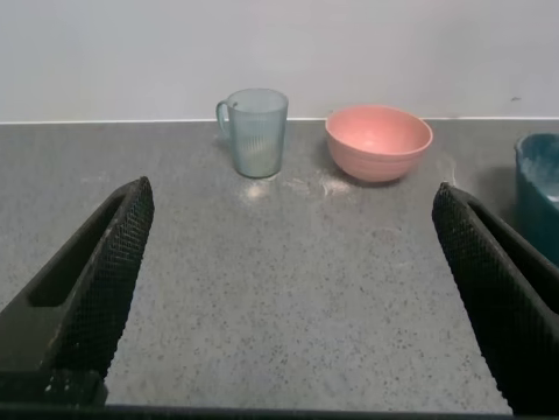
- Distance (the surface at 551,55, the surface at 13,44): 911 mm
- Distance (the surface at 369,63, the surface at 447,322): 456 mm
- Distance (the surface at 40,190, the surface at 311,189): 385 mm
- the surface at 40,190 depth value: 514 mm
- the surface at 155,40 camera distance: 610 mm
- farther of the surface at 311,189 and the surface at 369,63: the surface at 369,63
